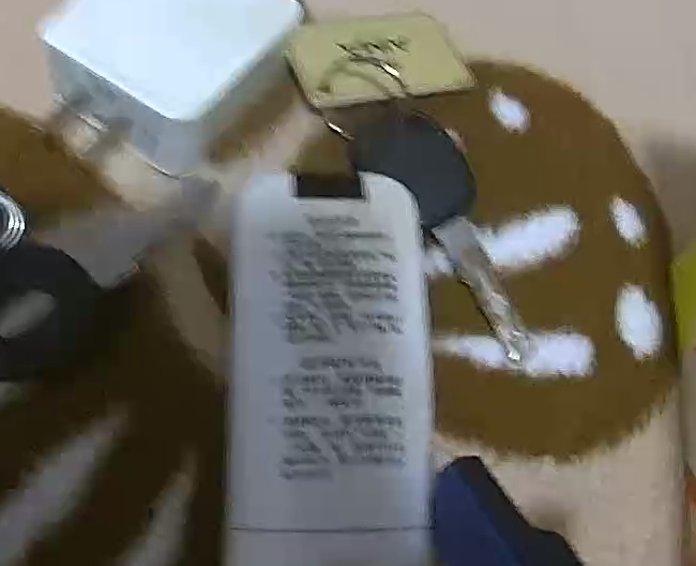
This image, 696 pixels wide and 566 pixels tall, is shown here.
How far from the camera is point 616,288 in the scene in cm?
17.2

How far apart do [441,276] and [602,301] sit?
0.05m

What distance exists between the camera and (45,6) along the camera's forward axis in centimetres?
16.7

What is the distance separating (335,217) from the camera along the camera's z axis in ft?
0.47

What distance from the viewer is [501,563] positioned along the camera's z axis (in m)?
0.09

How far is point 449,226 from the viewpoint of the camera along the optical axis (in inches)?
6.47

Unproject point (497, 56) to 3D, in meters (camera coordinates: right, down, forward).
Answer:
(0.049, -0.069, 0.195)

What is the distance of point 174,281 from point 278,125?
51mm

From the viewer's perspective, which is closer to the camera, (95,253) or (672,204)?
(95,253)

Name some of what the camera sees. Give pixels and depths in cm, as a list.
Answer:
- white remote [327, 499]: 11.8 cm

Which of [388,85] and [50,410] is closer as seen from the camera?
[50,410]

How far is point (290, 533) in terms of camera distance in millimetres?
115

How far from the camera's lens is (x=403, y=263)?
142mm

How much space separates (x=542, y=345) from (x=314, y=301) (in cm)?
6.3

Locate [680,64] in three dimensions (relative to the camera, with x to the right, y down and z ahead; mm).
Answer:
(133, -82, 224)

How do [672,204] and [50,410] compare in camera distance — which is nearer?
[50,410]

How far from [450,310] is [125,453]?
0.269 feet

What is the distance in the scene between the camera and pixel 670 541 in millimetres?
148
